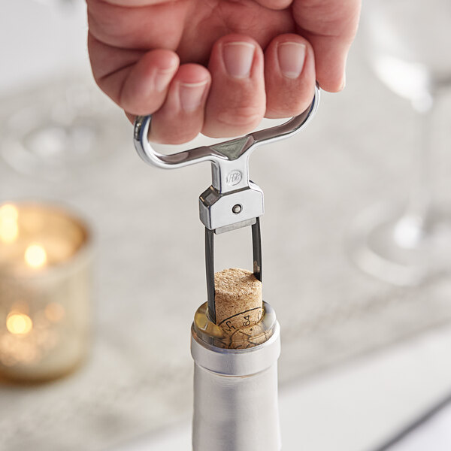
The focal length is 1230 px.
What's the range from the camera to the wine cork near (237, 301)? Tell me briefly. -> 37.3 cm, roughly.
